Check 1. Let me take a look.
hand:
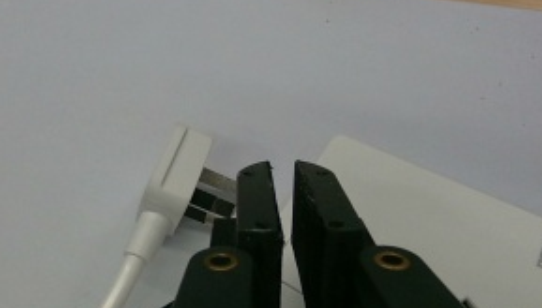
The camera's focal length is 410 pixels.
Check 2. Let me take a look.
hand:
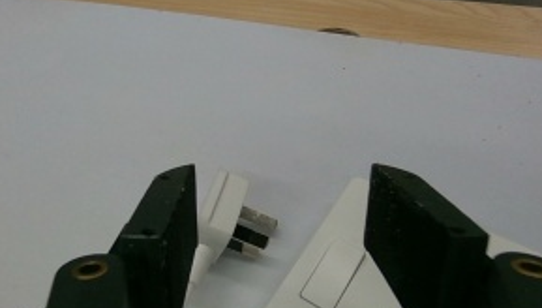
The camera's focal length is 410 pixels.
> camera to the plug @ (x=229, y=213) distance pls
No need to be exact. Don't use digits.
one hundred seventy-four millimetres
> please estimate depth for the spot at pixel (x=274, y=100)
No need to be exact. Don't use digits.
two hundred sixty-five millimetres
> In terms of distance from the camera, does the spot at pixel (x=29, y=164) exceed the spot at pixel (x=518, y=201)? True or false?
true
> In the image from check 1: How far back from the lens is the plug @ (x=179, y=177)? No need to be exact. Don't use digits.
one hundred forty-three millimetres
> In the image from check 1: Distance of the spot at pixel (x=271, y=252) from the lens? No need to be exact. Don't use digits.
seventy-four millimetres
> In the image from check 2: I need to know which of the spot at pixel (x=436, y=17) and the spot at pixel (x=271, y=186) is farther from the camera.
the spot at pixel (x=436, y=17)
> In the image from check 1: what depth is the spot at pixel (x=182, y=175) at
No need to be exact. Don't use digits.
one hundred forty-four millimetres
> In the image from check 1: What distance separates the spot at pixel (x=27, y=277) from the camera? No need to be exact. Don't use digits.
one hundred fifty-six millimetres
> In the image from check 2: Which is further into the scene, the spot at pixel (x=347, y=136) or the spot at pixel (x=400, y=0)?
the spot at pixel (x=400, y=0)
